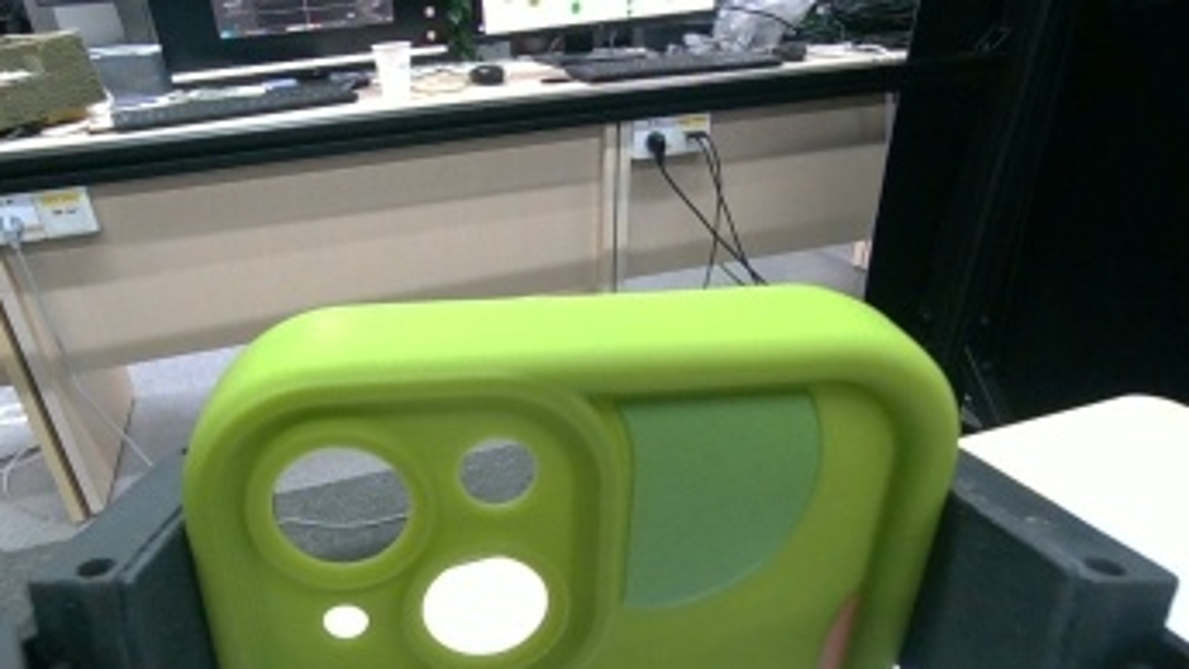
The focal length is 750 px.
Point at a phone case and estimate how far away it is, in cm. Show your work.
Position in the image: (597, 656)
Edges: (198, 556), (921, 556)
Span in pixels = 921 - 198 = 723 px
Physical span ~ 7.4 cm
Depth = focal length * physical span / span in pixels = 750 * 7.4 / 723 = 7.7 cm
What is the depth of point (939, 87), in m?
1.130
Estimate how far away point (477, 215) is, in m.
1.532
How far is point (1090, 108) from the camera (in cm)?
108.1
